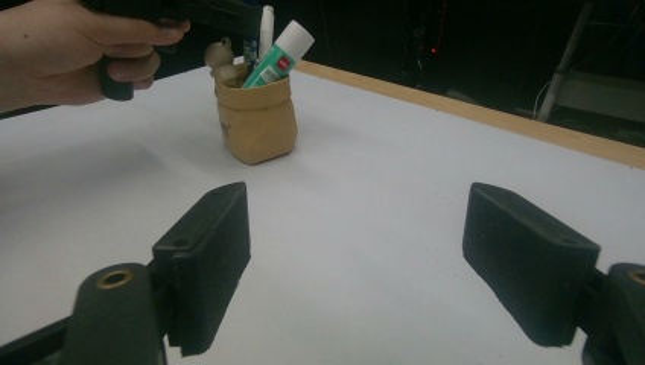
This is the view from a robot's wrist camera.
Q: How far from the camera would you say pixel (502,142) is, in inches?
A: The depth is 13.8 inches.
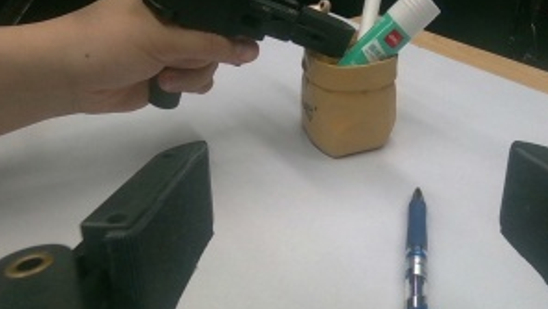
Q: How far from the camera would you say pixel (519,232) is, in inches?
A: The depth is 3.4 inches.
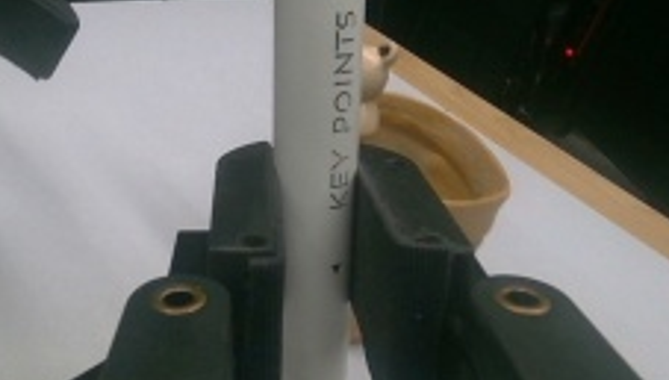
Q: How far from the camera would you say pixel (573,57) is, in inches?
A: The depth is 77.1 inches.
